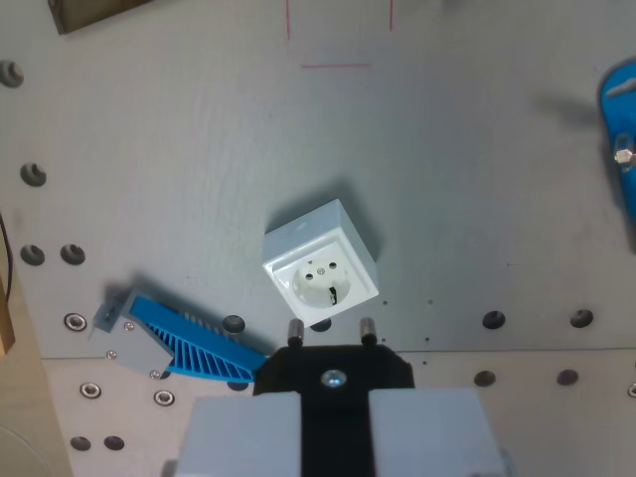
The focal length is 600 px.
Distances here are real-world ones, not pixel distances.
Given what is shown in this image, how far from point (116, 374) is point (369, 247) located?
24.6cm

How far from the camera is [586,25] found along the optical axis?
0.382 meters

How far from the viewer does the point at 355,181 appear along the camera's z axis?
0.428 m

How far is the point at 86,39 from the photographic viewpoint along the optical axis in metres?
0.383

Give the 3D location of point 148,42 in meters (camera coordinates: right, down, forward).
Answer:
(-0.110, -0.132, 0.383)

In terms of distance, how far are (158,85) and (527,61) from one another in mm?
238

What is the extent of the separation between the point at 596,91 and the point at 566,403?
0.898 ft

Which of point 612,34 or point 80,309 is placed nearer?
point 612,34

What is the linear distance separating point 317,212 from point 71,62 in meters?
0.188

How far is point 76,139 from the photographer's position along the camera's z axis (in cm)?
41.5

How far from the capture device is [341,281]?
0.426 m

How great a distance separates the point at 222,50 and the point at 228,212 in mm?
113

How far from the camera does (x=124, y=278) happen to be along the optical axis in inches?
18.45

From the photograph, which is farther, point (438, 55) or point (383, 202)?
point (383, 202)

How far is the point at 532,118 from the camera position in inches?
16.11

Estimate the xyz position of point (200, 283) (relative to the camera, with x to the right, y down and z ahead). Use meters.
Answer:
(-0.096, 0.025, 0.470)

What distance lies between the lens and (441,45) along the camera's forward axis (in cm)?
38.5

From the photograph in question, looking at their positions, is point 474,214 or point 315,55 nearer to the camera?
point 315,55

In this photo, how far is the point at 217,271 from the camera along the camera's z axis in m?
0.464

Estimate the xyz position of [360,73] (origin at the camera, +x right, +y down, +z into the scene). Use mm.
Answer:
(24, -116, 393)

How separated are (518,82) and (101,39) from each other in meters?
0.268

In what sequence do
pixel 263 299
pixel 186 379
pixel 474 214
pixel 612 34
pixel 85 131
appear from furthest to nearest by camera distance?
pixel 186 379 → pixel 263 299 → pixel 474 214 → pixel 85 131 → pixel 612 34

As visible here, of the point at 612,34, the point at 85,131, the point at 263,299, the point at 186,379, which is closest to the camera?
the point at 612,34
